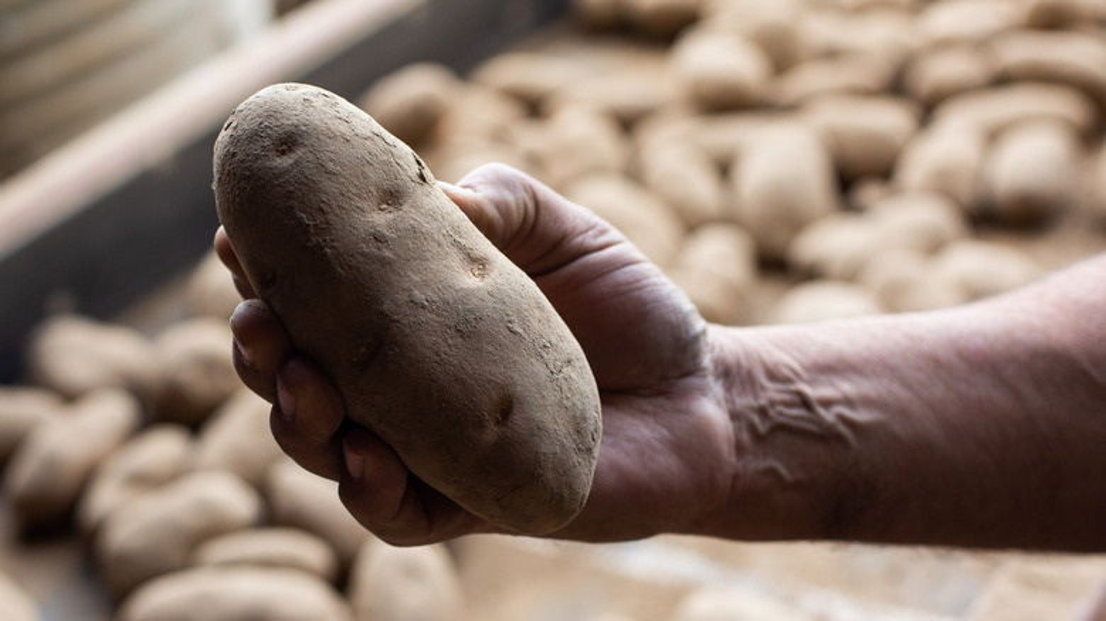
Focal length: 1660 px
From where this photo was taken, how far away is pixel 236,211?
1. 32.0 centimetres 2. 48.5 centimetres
2
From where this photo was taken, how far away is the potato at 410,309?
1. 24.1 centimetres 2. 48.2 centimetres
2
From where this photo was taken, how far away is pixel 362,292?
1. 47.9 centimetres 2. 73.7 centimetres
1
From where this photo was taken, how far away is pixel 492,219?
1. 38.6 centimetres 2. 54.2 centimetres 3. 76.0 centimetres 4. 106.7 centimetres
2
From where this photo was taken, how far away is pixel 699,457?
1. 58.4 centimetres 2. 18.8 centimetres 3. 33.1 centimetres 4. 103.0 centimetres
1
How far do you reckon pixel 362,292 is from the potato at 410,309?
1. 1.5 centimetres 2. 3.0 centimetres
1
